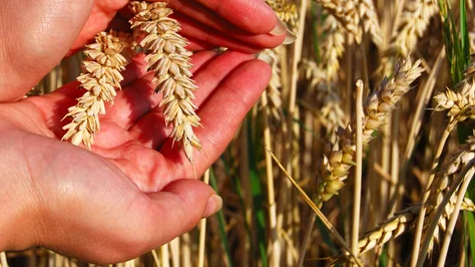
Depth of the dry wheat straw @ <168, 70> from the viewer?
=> 19.0 in
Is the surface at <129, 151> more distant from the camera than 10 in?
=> Yes
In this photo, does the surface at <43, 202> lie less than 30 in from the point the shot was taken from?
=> Yes
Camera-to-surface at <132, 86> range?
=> 22.9 in
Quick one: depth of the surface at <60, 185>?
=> 18.4 in
